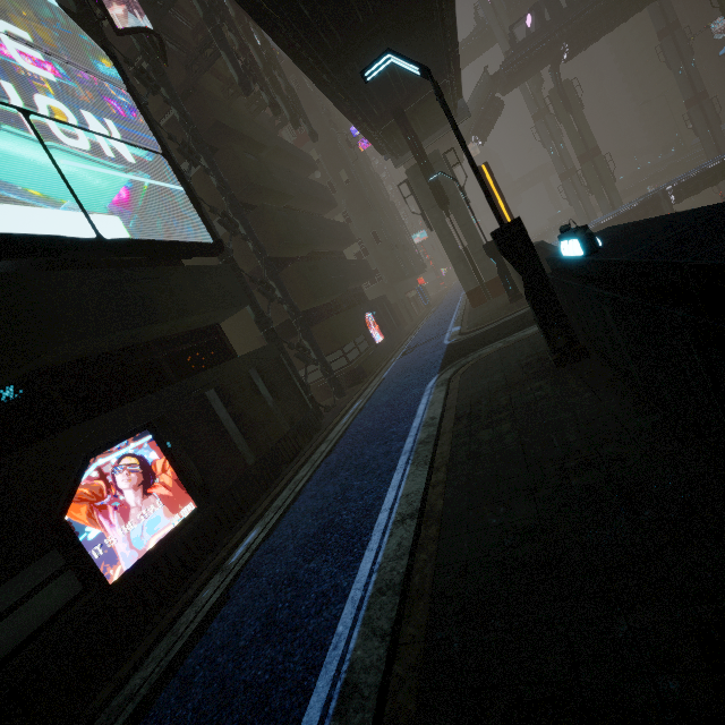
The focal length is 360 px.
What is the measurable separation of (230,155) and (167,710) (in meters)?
18.5

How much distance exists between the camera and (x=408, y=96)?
57.9 feet

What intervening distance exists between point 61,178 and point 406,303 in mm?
30339

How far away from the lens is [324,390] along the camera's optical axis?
1823 centimetres

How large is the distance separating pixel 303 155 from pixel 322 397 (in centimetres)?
1749

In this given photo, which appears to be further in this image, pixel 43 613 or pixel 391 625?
pixel 43 613

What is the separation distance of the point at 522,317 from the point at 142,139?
1354 cm

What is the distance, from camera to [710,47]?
7525 centimetres

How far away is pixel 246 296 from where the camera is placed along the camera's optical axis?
40.7 ft

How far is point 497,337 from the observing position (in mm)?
12383

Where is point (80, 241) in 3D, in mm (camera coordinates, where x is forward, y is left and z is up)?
(7637, 5930, 2542)

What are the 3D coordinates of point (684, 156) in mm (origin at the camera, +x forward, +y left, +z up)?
(73500, -65346, 41688)

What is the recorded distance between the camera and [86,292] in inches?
299

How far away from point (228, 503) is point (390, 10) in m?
15.6

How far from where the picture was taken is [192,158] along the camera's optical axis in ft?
46.3

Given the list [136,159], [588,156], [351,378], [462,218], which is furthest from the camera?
[588,156]

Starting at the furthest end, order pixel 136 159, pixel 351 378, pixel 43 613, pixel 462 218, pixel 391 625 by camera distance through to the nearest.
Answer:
pixel 462 218
pixel 351 378
pixel 136 159
pixel 43 613
pixel 391 625

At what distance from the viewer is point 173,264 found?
1204cm

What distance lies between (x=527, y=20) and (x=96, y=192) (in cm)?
4909

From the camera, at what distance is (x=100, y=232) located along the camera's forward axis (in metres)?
8.16

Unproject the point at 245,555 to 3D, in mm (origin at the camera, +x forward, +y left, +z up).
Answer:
(6703, 2168, -3572)

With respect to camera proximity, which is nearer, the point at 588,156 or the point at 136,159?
the point at 136,159

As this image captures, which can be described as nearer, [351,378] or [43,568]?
[43,568]
